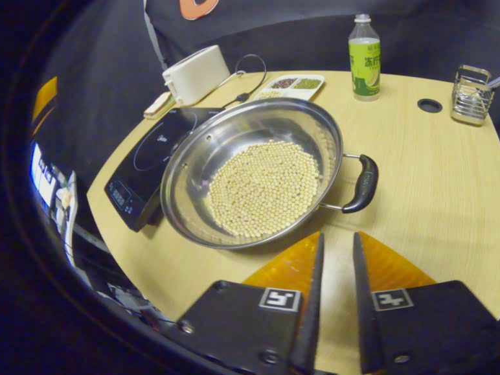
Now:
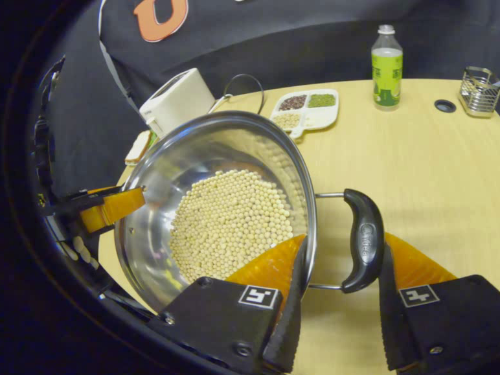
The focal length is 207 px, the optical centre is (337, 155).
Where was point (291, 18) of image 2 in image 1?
[303, 9]
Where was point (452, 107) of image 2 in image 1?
[437, 108]
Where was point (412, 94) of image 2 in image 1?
[398, 89]
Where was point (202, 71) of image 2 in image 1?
[223, 48]
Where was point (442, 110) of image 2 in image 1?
[424, 109]
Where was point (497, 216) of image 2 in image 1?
[427, 235]
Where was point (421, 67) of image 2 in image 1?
[424, 66]
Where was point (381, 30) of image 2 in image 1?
[357, 18]
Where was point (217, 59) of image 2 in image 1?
[239, 40]
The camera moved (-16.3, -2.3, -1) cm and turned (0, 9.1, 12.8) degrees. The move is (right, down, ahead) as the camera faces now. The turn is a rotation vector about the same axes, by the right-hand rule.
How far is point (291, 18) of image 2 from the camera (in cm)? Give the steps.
Match in image 1: (303, 9)
Lens distortion: too large to triangulate
Depth: about 47.9 cm
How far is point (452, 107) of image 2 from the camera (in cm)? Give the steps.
Match in image 1: (437, 108)
Lens distortion: too large to triangulate
Depth: about 44.3 cm
